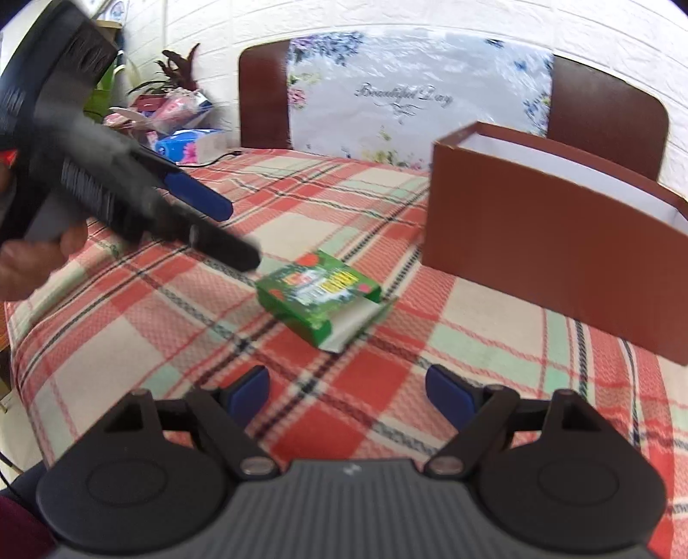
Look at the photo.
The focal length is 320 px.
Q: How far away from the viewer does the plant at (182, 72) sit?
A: It's roughly 615 mm from the lens.
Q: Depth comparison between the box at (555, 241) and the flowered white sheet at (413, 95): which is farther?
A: Farther: the flowered white sheet
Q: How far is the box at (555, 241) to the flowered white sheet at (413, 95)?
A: I'd say 383 mm.
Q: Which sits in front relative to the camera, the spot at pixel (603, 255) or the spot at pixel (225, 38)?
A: Should be the spot at pixel (603, 255).
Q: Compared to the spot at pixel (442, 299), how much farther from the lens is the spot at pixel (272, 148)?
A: About 407 mm further away.
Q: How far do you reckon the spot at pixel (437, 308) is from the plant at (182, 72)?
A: About 900 mm apart.
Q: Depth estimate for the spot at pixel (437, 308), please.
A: I'd estimate 217 mm.
